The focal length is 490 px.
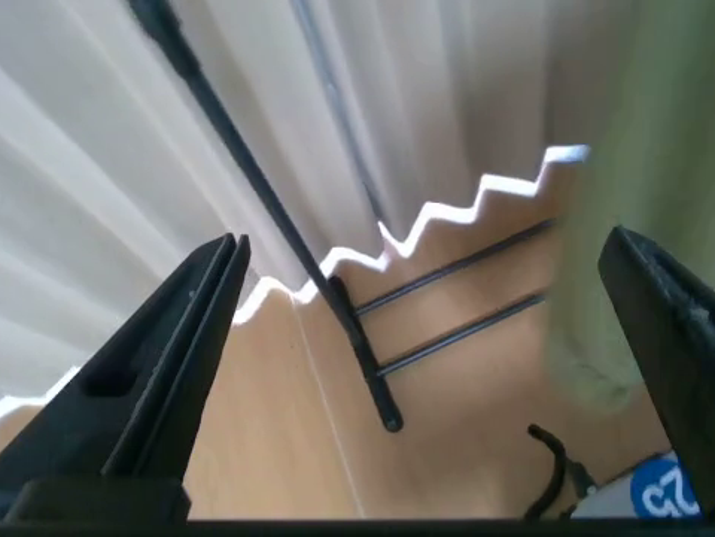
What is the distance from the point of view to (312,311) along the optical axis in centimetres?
124.7

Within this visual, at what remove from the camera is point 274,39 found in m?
0.73

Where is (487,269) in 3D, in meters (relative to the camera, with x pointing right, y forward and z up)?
(0.316, 1.169, -0.002)

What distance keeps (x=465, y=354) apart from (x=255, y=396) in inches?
19.83

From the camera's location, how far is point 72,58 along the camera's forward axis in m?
0.71

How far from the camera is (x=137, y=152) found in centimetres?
85.5

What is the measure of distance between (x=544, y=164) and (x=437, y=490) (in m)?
0.83

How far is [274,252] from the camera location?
1149 mm

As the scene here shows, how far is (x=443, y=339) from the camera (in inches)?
43.69

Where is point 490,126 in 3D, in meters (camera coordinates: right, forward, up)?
(0.292, 1.055, 0.312)

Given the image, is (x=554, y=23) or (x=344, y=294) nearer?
(x=554, y=23)

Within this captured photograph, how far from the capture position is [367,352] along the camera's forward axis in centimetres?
111.6

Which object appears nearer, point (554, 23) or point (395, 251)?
point (554, 23)

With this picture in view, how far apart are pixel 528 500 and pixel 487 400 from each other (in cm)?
20.3

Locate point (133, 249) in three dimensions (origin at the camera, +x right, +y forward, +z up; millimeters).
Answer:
(-476, 1069, 40)

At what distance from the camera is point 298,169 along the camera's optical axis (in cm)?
102.0

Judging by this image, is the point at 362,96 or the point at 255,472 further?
the point at 255,472

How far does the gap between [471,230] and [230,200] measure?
0.60 m

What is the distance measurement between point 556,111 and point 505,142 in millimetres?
129

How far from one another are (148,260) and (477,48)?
31.93 inches

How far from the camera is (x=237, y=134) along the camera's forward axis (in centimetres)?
59.4
